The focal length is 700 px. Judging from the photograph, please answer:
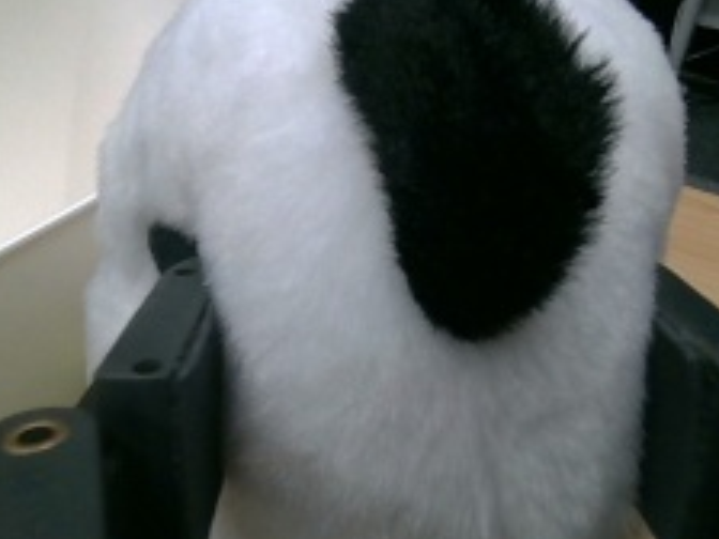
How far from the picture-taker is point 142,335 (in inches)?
2.98

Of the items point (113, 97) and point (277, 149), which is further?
point (113, 97)

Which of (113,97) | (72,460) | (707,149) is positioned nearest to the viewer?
(72,460)

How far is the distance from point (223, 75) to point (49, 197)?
293mm

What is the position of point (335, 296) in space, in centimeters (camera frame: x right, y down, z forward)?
(-0.3, 0.3, 7.6)

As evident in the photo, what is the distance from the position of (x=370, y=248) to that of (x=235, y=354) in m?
0.021

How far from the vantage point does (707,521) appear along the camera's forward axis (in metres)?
0.073

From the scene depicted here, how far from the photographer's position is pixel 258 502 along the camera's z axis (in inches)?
3.27

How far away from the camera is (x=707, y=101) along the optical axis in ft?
6.567

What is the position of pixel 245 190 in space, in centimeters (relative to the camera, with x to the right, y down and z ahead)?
(-1.3, -0.9, 7.9)

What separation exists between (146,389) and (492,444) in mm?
36

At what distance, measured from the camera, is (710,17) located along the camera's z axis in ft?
5.769

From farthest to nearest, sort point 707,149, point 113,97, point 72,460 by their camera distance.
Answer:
point 707,149 > point 113,97 > point 72,460

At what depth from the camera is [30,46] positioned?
31.7 centimetres

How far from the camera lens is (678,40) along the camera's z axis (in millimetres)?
1803

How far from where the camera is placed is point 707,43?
1956 millimetres

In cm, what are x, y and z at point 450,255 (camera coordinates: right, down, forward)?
(0.9, -0.1, 7.2)

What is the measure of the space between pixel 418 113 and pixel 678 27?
6.546ft

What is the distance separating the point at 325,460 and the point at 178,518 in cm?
1.6

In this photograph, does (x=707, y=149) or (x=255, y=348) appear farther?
(x=707, y=149)

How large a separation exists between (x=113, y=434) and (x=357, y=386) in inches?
1.00

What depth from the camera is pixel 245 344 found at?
0.264 feet

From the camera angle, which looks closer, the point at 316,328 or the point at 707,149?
the point at 316,328
